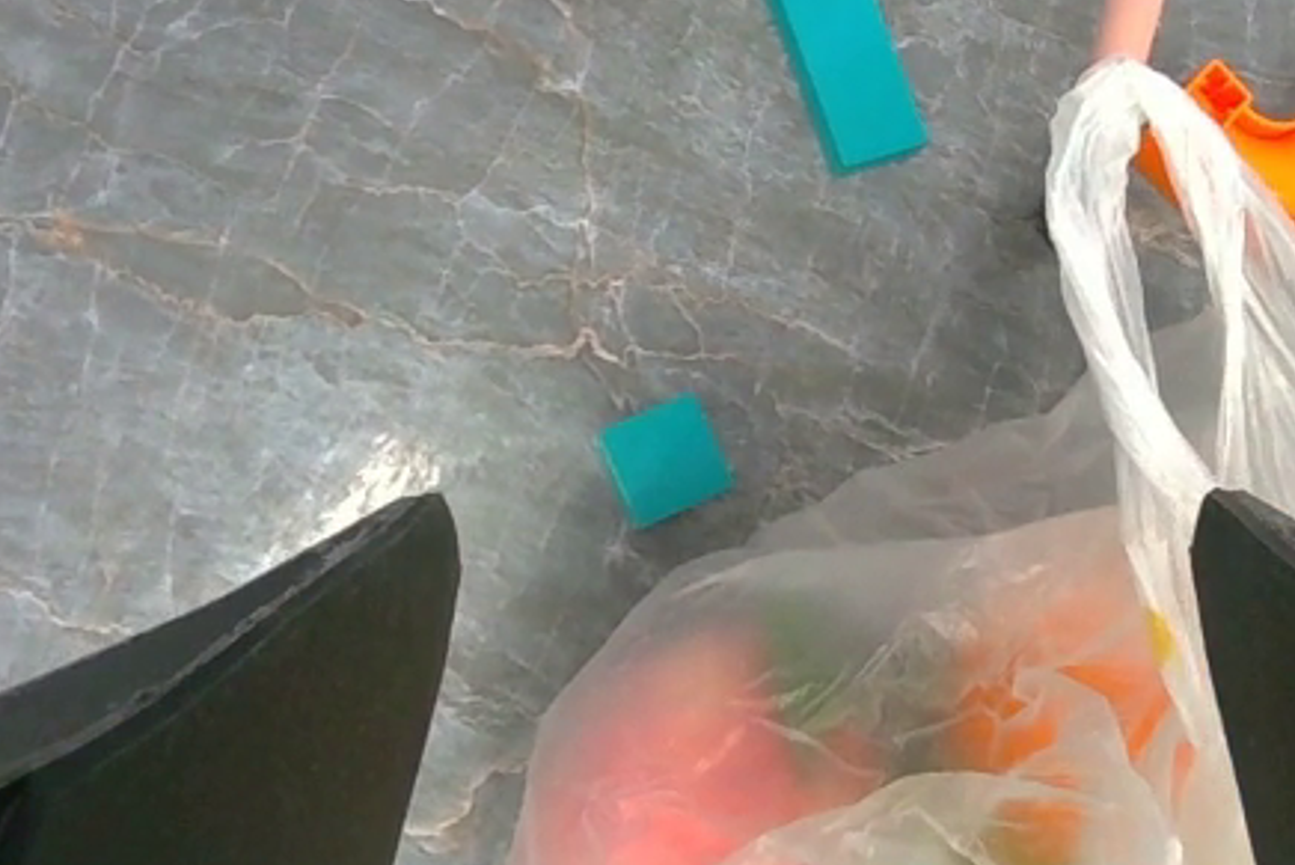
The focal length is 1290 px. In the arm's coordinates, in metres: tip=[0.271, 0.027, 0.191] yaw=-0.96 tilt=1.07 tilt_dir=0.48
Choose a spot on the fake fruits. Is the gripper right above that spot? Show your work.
Fake fruits: pixel (669, 756)
Spot straight below the gripper: (658, 564)
Offset right in the image ≈ -0.006 m
Offset up in the image ≈ -0.036 m
Image right, in the arm's axes = (cos(yaw), sin(yaw)) = (cos(-0.96), sin(-0.96)) = (0.574, -0.819)
Image up, in the arm's axes = (-sin(yaw), cos(yaw)) = (0.819, 0.574)
Move = offset right × image right + offset up × image up = -0.006 × (0.574, -0.819) + (-0.036) × (0.819, 0.574) = (-0.033, -0.016) m
Goal = tip + move = (0.271, 0.027) + (-0.033, -0.016) = (0.238, 0.011) m
Distance to move = √((-0.033)² + (-0.016)²) = 0.037 m
Lined up (within 0.02 m)? 0.037 ≥ 0.02, so no
